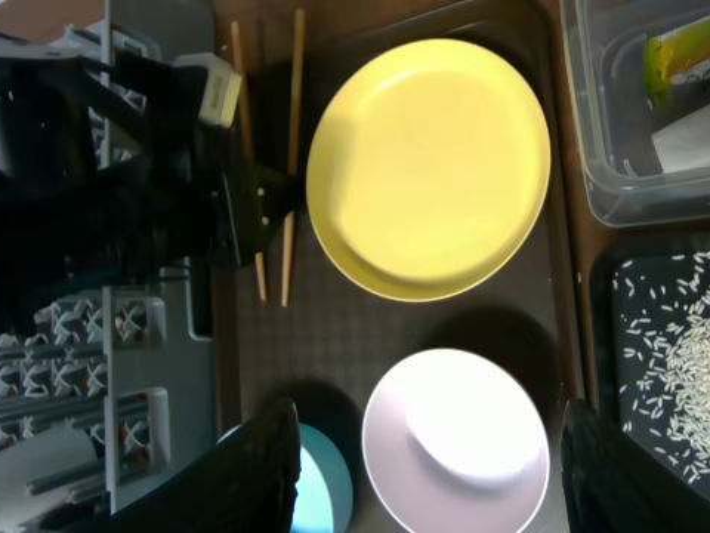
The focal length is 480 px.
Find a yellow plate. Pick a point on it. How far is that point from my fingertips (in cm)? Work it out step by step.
Where the fingertips would meet: at (423, 440), depth: about 9.5 cm
Yellow plate: at (431, 162), depth: about 35.2 cm
Ahead = object depth - fingertip depth = 35.2 - 9.5 = 25.7 cm
Right of the fingertips: about 0.5 cm
Down from the fingertips: about -11.0 cm
Straight-line distance = sqrt(ahead^2 + right^2 + down^2) = sqrt(25.7^2 + 0.5^2 + (-11.0)^2) = 28.0 cm
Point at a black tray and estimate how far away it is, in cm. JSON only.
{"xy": [321, 347], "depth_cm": 38.3}
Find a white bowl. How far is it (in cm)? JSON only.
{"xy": [456, 456], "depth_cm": 32.8}
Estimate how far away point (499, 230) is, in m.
0.328
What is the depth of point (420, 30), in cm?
36.4
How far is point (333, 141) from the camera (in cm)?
37.6
